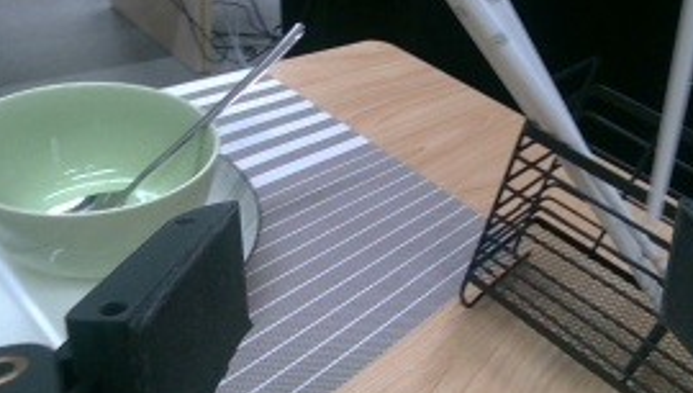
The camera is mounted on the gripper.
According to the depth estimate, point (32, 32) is 173.2 cm from the camera.
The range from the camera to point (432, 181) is 42.8 cm.
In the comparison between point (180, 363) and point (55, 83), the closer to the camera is point (180, 363).
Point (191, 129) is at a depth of 31.6 cm.
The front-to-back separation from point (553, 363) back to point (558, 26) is 69.8 cm.
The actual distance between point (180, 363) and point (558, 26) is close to 107.0 cm.
